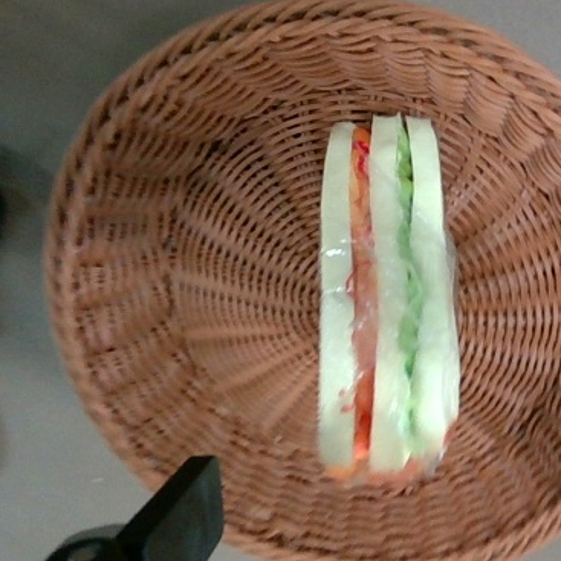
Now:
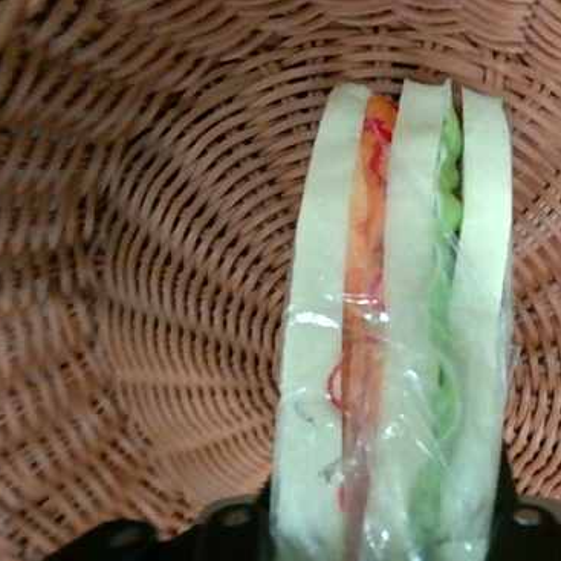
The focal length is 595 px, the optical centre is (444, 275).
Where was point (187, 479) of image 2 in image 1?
[239, 405]
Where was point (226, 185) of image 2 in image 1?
[254, 197]
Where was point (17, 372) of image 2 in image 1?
[127, 333]
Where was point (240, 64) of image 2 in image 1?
[257, 120]
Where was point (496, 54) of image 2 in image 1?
[414, 99]
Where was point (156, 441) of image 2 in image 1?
[217, 379]
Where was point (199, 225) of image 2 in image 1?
[238, 225]
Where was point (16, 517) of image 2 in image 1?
[133, 430]
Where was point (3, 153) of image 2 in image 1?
[117, 189]
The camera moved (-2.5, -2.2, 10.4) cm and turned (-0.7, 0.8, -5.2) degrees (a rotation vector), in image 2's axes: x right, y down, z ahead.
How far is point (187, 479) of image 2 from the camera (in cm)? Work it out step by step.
Match in image 1: (239, 405)
Lens distortion: small
Corrected for the turn = (239, 405) rotated by (0.7, -0.8, 5.2) degrees = (220, 379)
Disparity in y = 379 - 479 = -100 px
Pixels from centre = 379 - 275 = 104 px
Depth = (focal length · move down - pixels from centre · move ahead) / disparity = (595 · (-2.2) - 104 · 10.4) / (-100) = (-1309 - 1081.6) / (-100) = -2390.6 / (-100) = 23.9 cm
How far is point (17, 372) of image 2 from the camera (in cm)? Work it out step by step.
Match in image 1: (127, 333)
Lens distortion: small
Corrected for the turn = (127, 333) rotated by (0.7, -0.8, 5.2) degrees = (113, 297)
Disparity in x = 113 - 17 = 96 px
Pixels from centre = 113 - 444 = -331 px
Depth = (focal length · move right - pixels from centre · move ahead) / disparity = (595 · (-2.5) - (-331) · 10.4) / 96 = (-1487.5 - (-3442.4)) / 96 = 1954.9 / 96 = 20.4 cm
